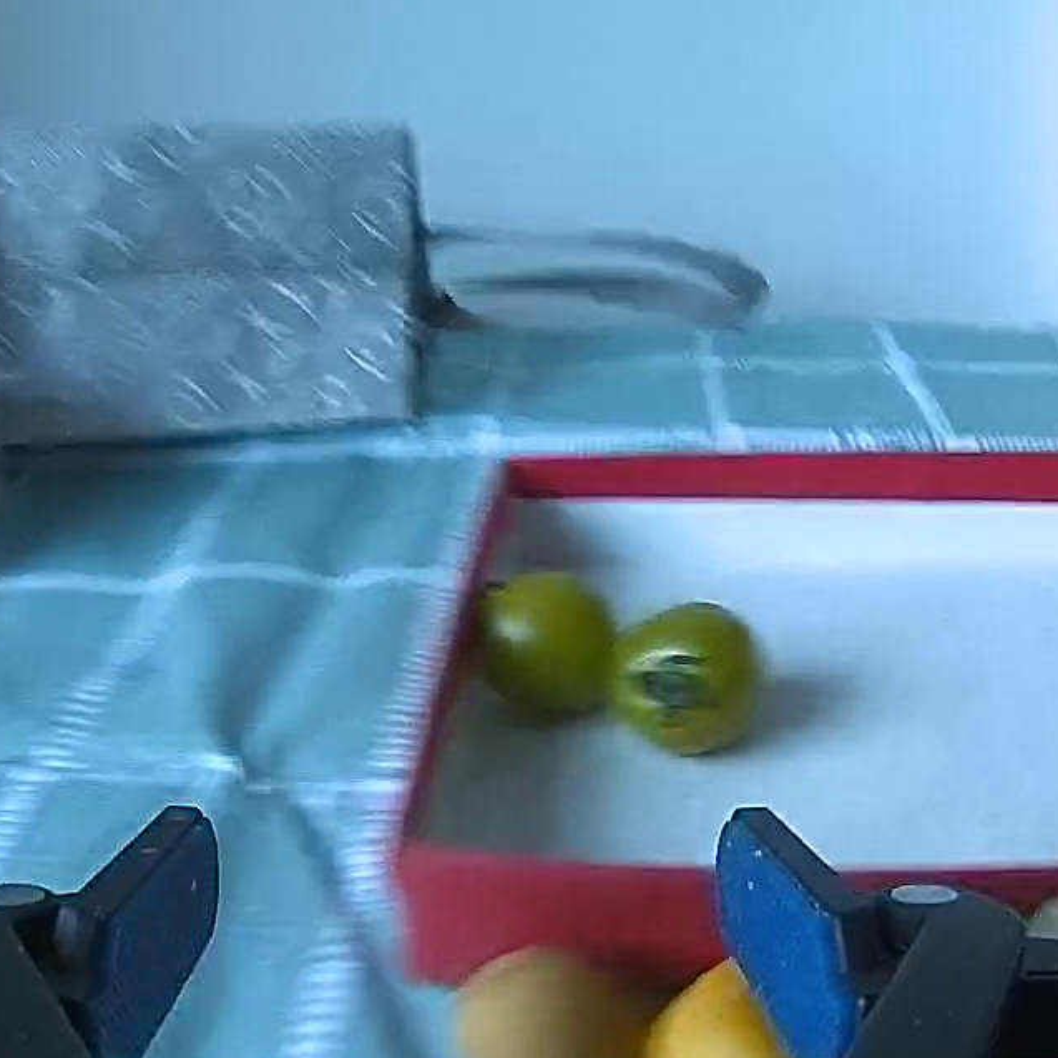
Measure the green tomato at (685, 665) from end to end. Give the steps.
Actual span ≈ 3.4 cm
Opposite edges: (685, 603), (685, 754)
Span in pixels = 754 - 603 = 151 px
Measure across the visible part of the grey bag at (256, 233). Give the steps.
Actual span ≈ 11.7 cm
Opposite edges: (255, 126), (260, 428)
Span in pixels = sqrt((260 - 255)^2 + (428 - 126)^2) = 302 px
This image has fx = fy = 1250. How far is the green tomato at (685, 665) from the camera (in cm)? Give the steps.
Depth = focal length * actual span / span in pixels = 1250 * 3.4 / 151 = 28.1 cm
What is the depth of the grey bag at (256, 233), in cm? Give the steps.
Depth = focal length * actual span / span in pixels = 1250 * 11.7 / 302 = 48.4 cm
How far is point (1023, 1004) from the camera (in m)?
0.086
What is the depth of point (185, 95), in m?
0.735
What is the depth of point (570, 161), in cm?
73.1
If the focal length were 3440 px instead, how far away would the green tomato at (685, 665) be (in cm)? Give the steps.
Depth = focal length * actual span / span in pixels = 3440 * 3.4 / 151 = 77.5 cm
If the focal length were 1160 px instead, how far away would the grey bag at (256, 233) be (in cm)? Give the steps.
Depth = focal length * actual span / span in pixels = 1160 * 11.7 / 302 = 44.9 cm
